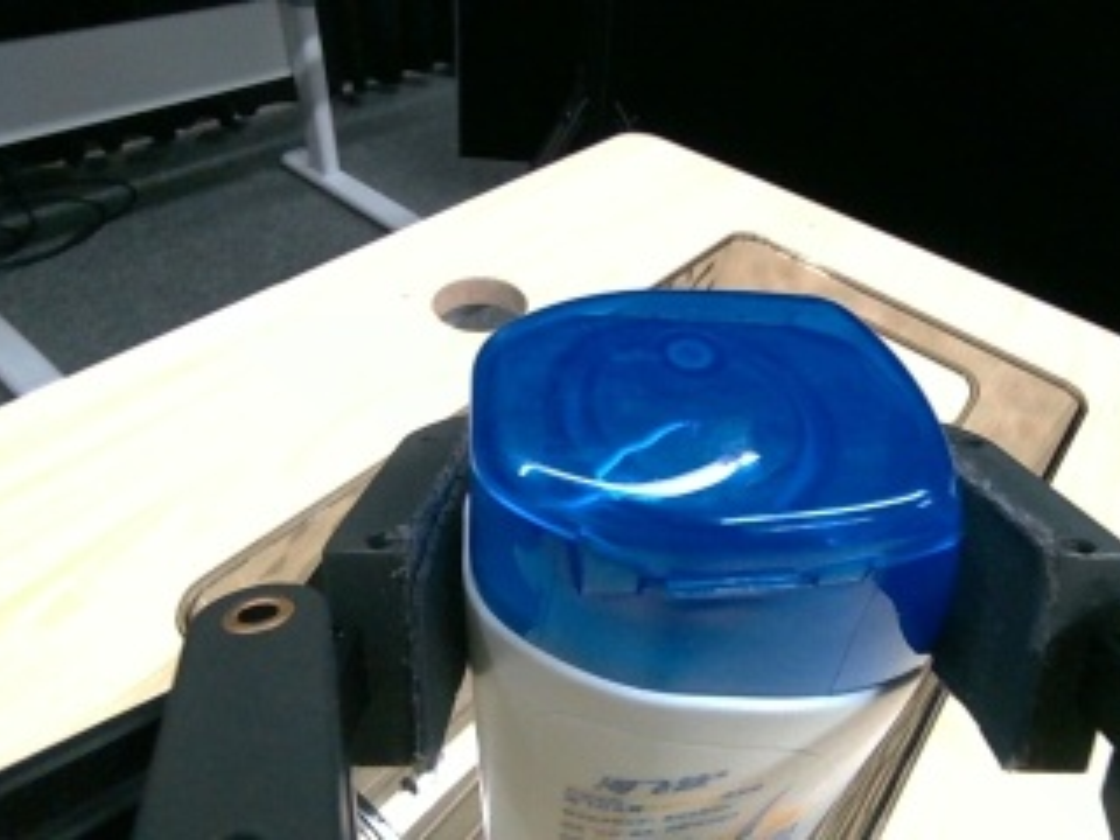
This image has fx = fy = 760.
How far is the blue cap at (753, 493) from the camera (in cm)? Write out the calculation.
Real size: about 4.7 cm
Opposite edges: (474, 493), (953, 493)
Size in pixels = 953 - 474 = 479 px
Distance from the camera = focal length * real size / size in pixels = 760 * 4.7 / 479 = 7.5 cm
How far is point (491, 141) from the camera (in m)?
1.566
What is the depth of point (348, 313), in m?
0.384
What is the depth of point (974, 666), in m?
0.080
